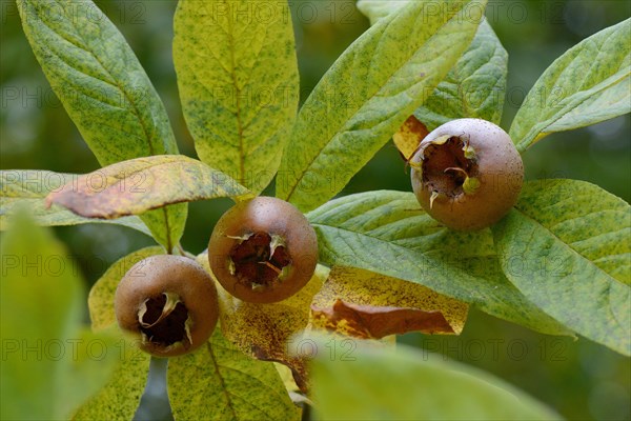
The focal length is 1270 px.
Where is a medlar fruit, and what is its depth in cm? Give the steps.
Pixel: (467, 174)
Edge pixels: (412, 186), (521, 161)
Size in pixels = √((521 − 412)² + (186 − 161)²) = 112 px
Actual size ≈ 3.7 cm
Distance from the camera = focal length × actual size / size in pixels = 1270 × 3.7 / 112 = 42.0 cm
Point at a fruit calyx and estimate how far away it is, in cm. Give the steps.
Pixel: (449, 167)
Edge pixels: (446, 135), (452, 198)
Size in pixels = √((452 − 446)² + (198 − 135)²) = 63 px
Actual size ≈ 2.1 cm
Distance from the camera = focal length × actual size / size in pixels = 1270 × 2.1 / 63 = 42.3 cm
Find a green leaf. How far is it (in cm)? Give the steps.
Pixel: (421, 254)
Edge pixels: (316, 209), (566, 329)
Size in pixels = √((566 − 316)² + (329 − 209)²) = 277 px
Actual size ≈ 9.4 cm
Distance from the camera = focal length × actual size / size in pixels = 1270 × 9.4 / 277 = 43.1 cm
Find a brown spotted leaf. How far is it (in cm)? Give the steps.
Pixel: (143, 186)
Edge pixels: (46, 199), (242, 186)
Size in pixels = √((242 − 46)² + (199 − 186)²) = 196 px
Actual size ≈ 5.8 cm
Distance from the camera = focal length × actual size / size in pixels = 1270 × 5.8 / 196 = 37.6 cm
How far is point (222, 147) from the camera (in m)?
0.45
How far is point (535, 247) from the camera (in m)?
0.42
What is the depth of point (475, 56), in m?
0.48
